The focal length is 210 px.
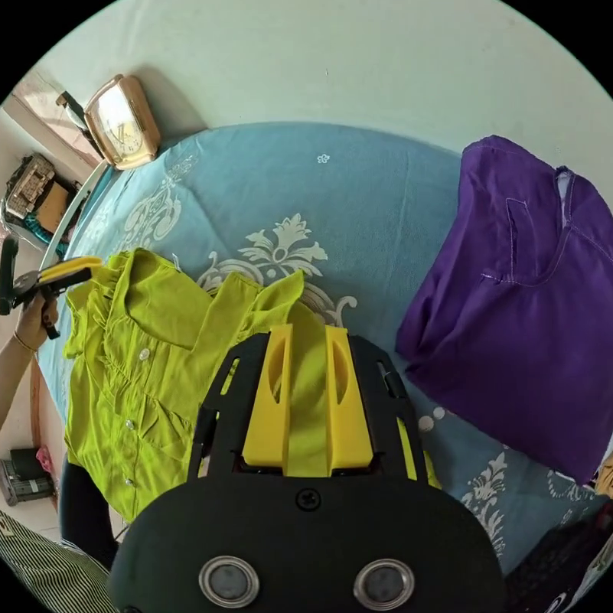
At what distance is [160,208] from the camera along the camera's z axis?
0.501 metres

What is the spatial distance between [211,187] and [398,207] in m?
0.425

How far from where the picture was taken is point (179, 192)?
495 millimetres

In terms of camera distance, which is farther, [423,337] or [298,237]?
[298,237]

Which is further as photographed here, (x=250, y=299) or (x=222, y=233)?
(x=222, y=233)

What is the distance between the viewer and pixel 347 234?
1.135 feet

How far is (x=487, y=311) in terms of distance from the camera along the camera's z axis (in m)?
0.174

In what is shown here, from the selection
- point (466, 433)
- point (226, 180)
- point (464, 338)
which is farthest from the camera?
point (226, 180)

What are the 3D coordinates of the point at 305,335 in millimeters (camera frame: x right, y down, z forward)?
(-1, 38, 278)

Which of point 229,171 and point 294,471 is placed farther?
point 229,171

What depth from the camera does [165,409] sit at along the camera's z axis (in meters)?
0.305

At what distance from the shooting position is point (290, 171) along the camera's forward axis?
420mm

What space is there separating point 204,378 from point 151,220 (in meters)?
0.495

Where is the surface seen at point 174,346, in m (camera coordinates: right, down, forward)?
(-0.242, 0.066, 0.343)

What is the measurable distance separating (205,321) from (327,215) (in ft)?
0.914

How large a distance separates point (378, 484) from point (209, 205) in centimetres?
54.4

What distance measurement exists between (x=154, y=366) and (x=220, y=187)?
1.384 feet

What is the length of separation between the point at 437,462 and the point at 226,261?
47.4cm

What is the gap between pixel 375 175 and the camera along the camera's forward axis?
0.373m

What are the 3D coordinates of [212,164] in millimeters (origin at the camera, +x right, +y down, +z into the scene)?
(-259, -404, 501)

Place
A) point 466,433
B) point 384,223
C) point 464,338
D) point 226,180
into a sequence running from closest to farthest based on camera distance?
1. point 464,338
2. point 466,433
3. point 384,223
4. point 226,180

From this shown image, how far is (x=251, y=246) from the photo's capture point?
1.231 ft

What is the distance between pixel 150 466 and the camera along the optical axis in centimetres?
27.6
